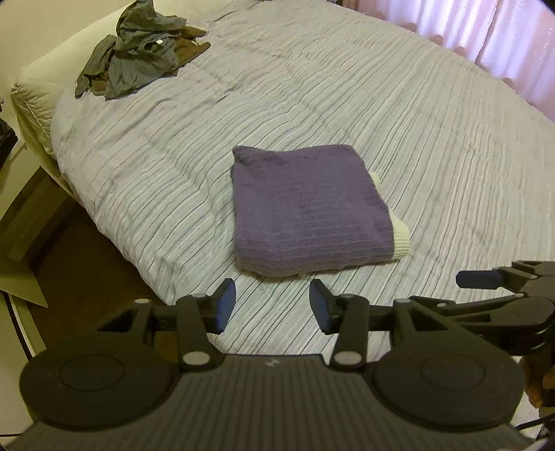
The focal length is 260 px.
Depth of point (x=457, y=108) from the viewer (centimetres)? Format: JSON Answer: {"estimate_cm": 59}
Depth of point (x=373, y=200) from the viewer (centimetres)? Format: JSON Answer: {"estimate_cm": 39}
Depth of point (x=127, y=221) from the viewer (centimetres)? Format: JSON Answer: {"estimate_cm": 42}
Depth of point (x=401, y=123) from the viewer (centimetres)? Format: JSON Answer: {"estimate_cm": 54}
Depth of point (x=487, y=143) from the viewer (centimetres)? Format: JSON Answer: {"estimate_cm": 52}
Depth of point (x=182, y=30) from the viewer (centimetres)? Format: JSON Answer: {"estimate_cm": 61}
